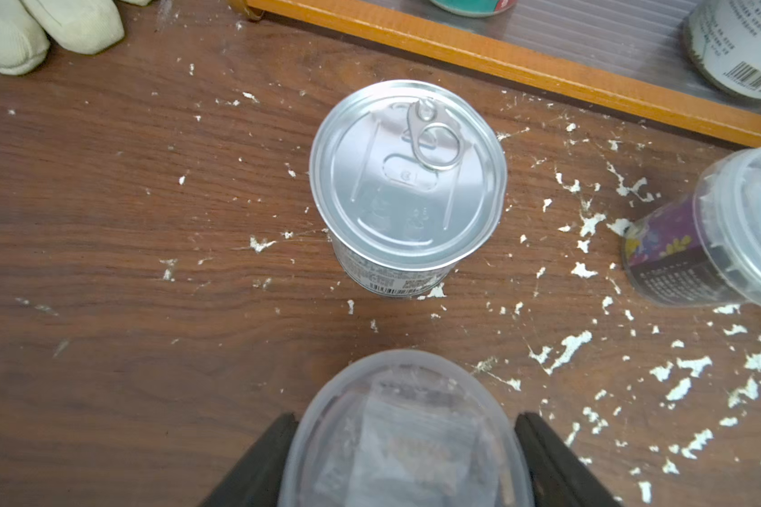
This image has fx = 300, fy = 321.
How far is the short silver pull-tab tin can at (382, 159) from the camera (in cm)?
11.0
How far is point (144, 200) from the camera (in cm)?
16.2
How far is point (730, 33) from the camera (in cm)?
18.9
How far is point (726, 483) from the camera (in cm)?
16.0
